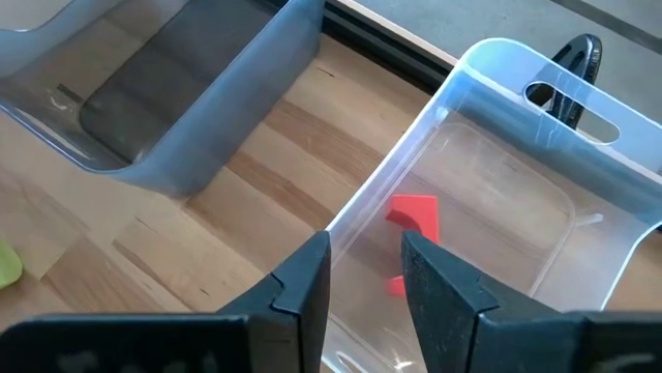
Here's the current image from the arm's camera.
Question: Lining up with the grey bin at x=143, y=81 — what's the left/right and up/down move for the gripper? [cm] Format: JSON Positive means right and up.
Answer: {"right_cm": -16.6, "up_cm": 4.2}

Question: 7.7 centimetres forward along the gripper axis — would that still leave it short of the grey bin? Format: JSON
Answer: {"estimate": true}

